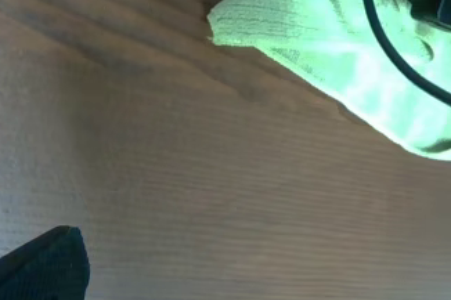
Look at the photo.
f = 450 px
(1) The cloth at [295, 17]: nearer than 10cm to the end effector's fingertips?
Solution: No.
